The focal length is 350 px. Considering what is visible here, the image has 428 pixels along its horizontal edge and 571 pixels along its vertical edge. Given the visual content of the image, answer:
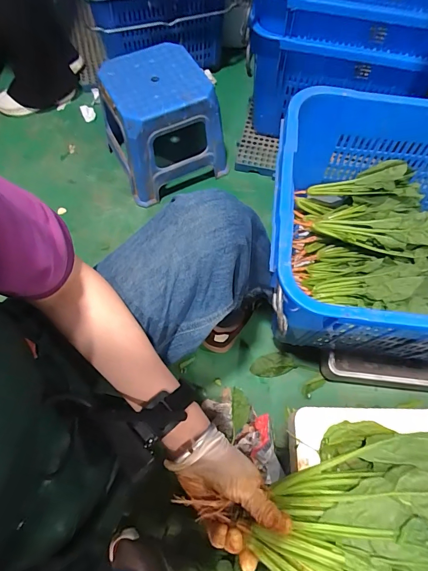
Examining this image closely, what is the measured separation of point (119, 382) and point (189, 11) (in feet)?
3.242

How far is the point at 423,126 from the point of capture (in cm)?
62.8

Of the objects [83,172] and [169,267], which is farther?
[83,172]

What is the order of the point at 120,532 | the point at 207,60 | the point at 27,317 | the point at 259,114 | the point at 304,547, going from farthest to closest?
the point at 207,60
the point at 259,114
the point at 120,532
the point at 27,317
the point at 304,547

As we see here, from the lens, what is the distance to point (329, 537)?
339 millimetres

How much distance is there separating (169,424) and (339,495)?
0.187m

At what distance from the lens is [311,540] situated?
0.335 metres

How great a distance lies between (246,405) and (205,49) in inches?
41.15

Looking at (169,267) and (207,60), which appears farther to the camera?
(207,60)

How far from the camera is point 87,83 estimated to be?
1129 millimetres

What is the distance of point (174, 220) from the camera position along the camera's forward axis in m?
0.373

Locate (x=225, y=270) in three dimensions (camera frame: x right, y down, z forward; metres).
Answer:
(0.014, -0.017, 0.392)

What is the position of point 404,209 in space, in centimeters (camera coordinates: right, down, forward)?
(39.3, -15.6, 71.5)

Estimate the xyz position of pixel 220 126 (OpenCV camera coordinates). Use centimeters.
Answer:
(1.7, -42.5, 92.7)

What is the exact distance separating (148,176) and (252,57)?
0.371 meters

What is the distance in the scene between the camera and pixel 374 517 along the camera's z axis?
0.352 meters

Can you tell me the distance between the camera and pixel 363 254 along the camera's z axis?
71.0 centimetres

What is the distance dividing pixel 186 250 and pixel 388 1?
2.226 ft

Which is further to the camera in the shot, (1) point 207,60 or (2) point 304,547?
(1) point 207,60

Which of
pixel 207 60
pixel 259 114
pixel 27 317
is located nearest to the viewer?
pixel 27 317

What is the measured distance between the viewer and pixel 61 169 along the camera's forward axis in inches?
40.13

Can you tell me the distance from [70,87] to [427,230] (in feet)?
3.687

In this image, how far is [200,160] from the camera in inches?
35.76
